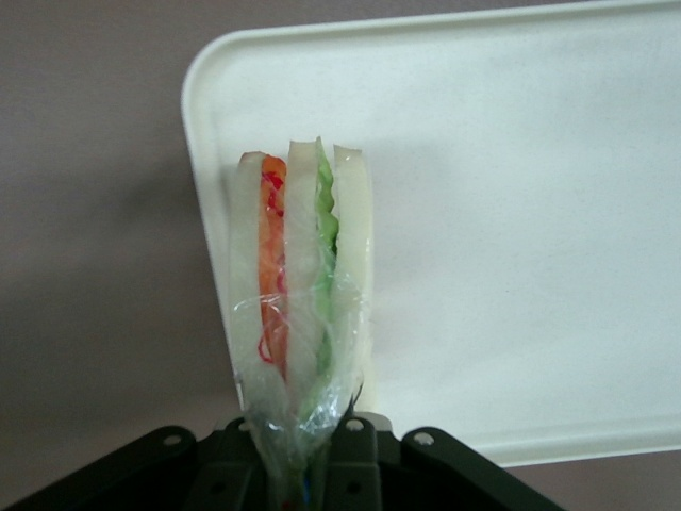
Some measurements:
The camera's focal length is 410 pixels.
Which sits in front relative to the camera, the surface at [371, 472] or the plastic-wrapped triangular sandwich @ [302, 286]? surface at [371, 472]
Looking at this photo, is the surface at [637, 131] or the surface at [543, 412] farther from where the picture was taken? surface at [543, 412]
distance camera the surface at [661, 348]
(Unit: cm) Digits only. 26.2
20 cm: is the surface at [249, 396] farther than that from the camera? nope
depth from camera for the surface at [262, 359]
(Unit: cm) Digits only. 11.8
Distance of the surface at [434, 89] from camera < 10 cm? nope
